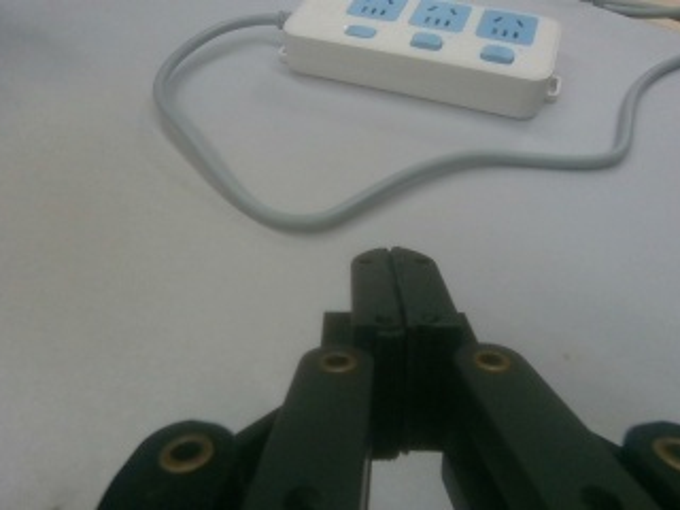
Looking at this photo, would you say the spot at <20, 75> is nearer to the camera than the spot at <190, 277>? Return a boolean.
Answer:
False
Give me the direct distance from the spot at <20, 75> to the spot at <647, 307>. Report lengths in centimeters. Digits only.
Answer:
40.4
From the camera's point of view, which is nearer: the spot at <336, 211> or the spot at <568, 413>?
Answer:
spot at <568, 413>
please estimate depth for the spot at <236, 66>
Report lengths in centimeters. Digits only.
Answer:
31.6
